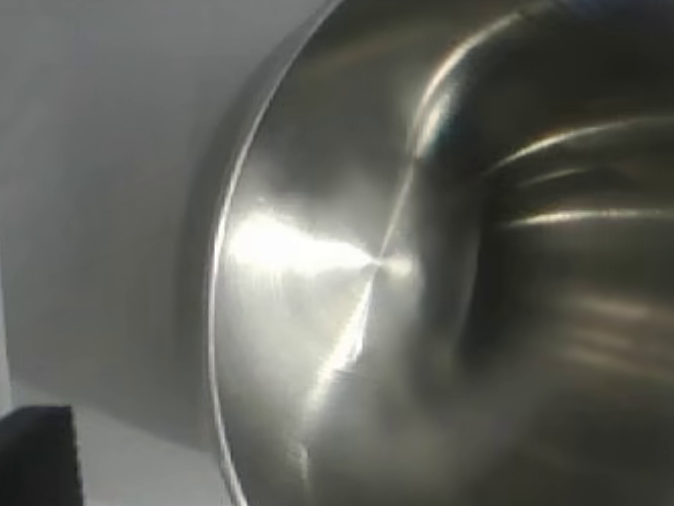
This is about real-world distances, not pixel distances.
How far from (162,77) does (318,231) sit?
77mm

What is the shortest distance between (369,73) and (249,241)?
74mm

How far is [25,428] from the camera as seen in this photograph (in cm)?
11.5

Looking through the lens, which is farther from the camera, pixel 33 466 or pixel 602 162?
pixel 602 162

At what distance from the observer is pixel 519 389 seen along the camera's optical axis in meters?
0.400

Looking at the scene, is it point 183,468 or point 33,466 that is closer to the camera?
point 33,466

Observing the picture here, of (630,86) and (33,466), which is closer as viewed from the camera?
(33,466)

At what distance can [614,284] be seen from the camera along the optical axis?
38.6 centimetres

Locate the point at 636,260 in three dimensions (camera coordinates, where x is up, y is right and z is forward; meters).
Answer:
(-0.003, 0.111, 0.381)

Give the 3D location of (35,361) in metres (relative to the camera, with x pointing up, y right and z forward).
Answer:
(-0.033, -0.091, 0.334)

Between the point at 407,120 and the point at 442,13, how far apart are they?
0.049 metres

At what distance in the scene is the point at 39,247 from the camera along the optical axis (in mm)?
331

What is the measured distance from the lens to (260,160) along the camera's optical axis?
1.202ft

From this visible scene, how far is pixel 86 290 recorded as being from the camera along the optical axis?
0.340 metres

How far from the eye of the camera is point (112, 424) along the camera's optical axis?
34.9cm

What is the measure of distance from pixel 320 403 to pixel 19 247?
0.399 ft

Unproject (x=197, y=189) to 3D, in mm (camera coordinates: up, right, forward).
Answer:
(21, -46, 357)

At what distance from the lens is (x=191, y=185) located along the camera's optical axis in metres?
0.355

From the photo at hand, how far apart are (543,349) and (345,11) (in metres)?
0.153

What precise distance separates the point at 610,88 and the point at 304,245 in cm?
12.2

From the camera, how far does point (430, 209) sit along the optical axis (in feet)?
1.293
